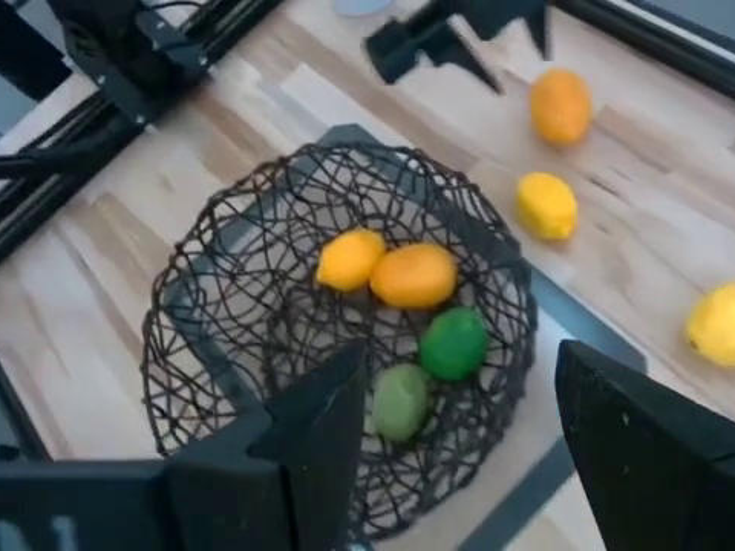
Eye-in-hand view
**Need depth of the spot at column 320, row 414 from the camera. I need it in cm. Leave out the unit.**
7.4

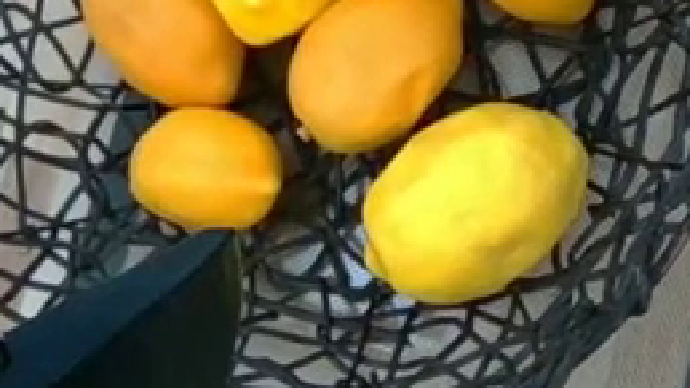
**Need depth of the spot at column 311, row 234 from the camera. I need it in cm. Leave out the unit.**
37.7

